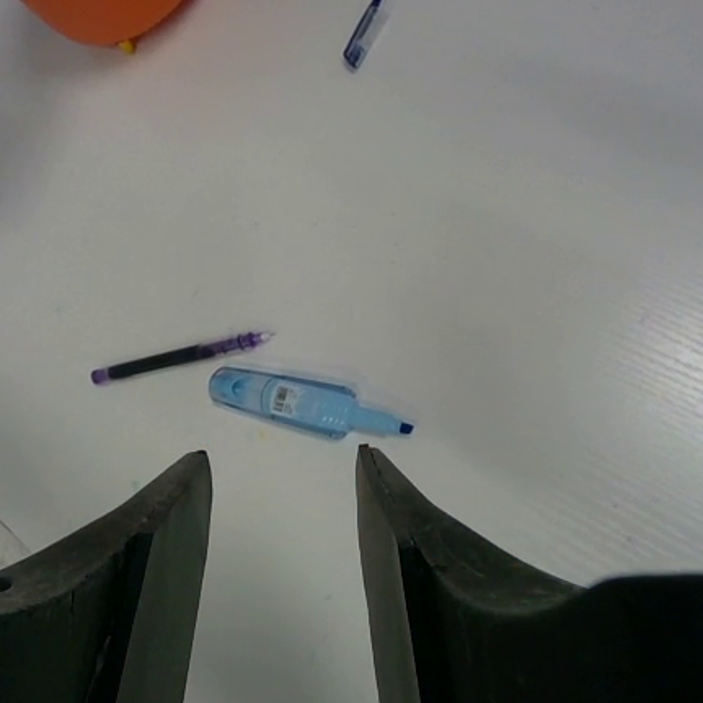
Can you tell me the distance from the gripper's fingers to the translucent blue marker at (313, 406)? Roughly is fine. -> approx. 18 centimeters
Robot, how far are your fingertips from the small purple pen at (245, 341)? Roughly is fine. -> approx. 21 centimeters
